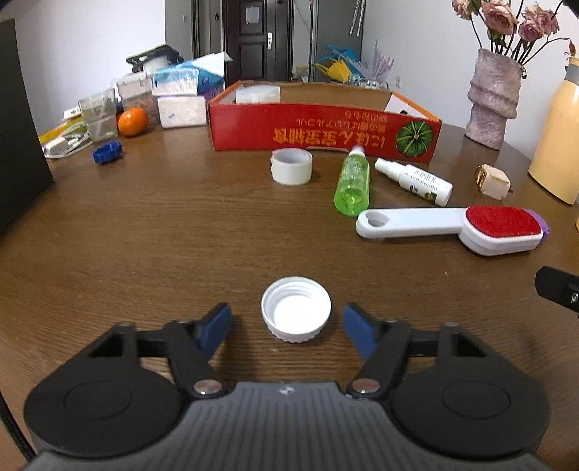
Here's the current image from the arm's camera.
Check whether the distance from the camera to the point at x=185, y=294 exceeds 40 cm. no
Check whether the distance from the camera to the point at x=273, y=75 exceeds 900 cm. no
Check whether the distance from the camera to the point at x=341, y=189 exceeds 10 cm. yes
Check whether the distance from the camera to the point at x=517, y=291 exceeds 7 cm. yes
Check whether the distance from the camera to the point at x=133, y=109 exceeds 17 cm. yes
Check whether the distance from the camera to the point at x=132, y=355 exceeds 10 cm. no
